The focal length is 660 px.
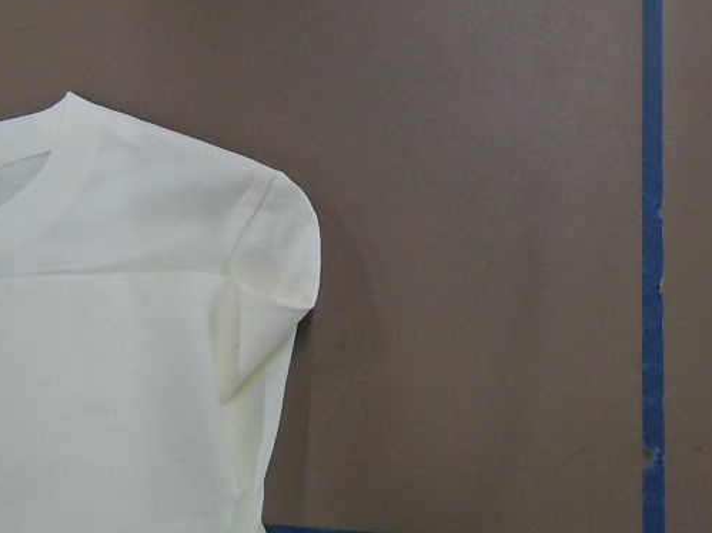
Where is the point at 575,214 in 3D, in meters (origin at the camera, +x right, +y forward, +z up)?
(0.114, 0.346, 0.027)

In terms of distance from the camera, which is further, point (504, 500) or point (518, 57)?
point (518, 57)

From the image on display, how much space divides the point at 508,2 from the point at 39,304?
31.1cm

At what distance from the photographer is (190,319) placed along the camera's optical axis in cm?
35.7

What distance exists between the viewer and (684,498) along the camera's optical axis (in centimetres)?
32.3

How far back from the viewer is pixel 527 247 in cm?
34.6

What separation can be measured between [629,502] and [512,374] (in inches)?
3.19

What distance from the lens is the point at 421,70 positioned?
14.33 inches

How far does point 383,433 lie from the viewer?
0.340m

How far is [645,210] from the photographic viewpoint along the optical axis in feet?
1.126

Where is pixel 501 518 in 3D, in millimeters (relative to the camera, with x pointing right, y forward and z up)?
(72, 329, -124)

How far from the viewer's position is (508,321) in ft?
1.122

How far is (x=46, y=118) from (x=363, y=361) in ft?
0.761

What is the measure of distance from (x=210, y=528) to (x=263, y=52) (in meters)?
0.261

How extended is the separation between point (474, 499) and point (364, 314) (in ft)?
0.352

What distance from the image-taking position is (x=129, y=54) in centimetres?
38.2

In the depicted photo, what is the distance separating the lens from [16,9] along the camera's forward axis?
39.3 cm

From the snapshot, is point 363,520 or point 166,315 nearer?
point 363,520

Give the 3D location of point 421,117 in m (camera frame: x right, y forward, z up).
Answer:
(0.036, 0.361, 0.082)

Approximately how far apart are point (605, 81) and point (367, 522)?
26.1cm

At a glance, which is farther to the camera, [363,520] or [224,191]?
[224,191]
